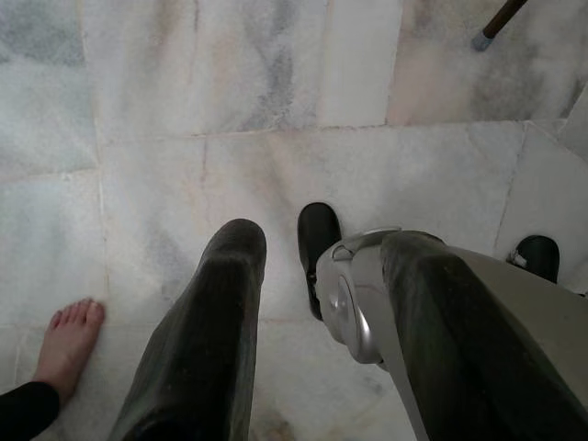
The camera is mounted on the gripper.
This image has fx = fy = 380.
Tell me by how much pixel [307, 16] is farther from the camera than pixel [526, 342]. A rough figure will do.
548 mm
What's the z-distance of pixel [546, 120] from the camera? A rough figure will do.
601 mm
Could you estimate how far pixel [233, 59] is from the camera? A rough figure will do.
615 mm
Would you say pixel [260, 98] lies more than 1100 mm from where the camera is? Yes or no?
no
